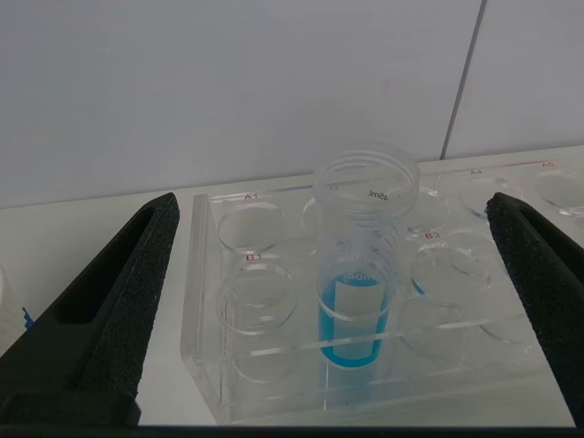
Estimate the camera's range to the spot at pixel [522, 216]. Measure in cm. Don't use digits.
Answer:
Ten centimetres
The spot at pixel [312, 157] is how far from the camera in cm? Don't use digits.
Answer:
Thirty centimetres
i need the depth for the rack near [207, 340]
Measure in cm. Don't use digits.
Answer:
Twenty-one centimetres
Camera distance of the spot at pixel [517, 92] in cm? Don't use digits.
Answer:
Twenty-eight centimetres
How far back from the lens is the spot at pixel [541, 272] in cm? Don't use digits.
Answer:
Nine centimetres
